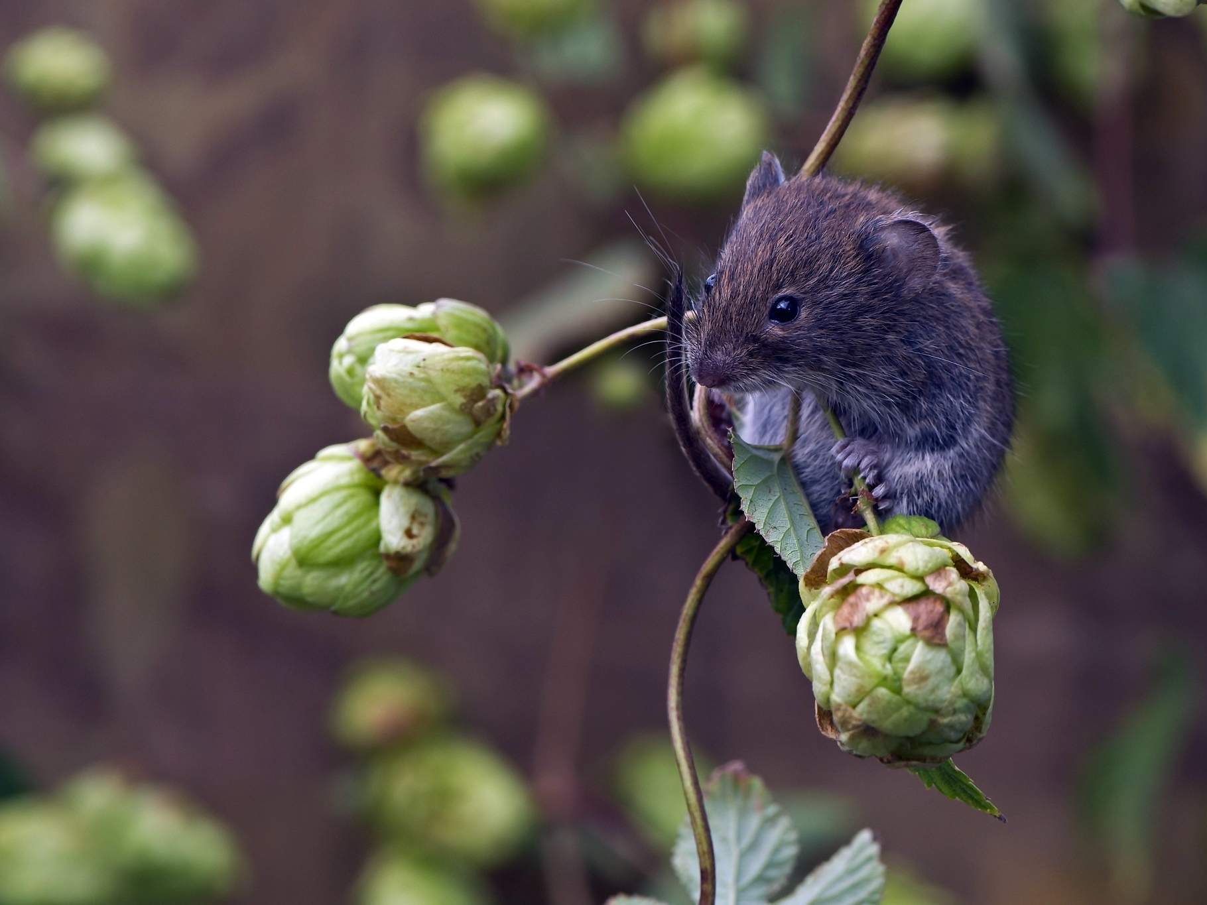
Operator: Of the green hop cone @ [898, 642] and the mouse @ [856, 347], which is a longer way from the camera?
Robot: the mouse
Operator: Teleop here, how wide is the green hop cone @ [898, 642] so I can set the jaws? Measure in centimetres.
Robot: 2.5 centimetres
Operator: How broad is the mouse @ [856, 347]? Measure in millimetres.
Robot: 38 millimetres
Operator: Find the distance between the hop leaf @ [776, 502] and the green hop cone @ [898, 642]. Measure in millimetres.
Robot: 25 millimetres
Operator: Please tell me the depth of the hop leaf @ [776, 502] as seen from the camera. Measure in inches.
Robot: 7.4 inches
